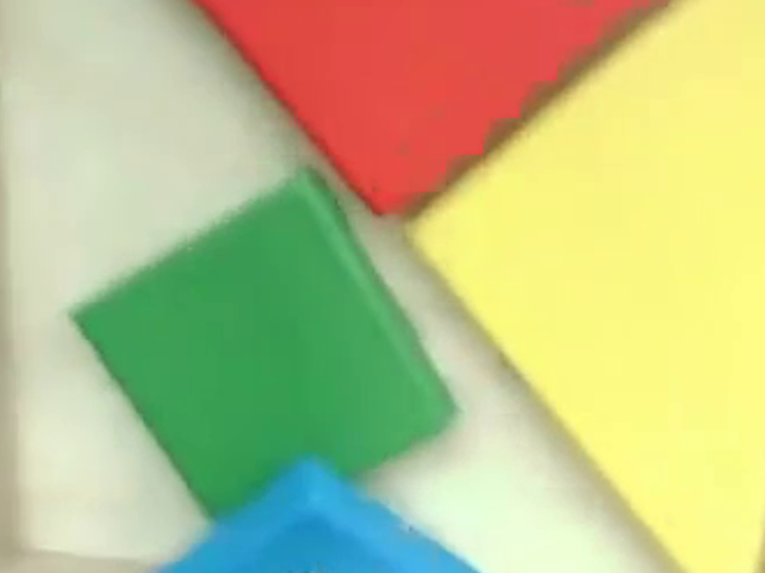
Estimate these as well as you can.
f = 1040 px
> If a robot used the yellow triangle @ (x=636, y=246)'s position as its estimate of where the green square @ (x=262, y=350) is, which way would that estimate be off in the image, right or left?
right
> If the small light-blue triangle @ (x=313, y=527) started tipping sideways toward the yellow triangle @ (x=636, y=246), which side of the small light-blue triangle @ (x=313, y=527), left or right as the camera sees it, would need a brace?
right
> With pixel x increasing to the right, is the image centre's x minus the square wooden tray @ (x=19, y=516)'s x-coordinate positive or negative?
positive
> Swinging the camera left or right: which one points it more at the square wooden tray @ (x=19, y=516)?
left
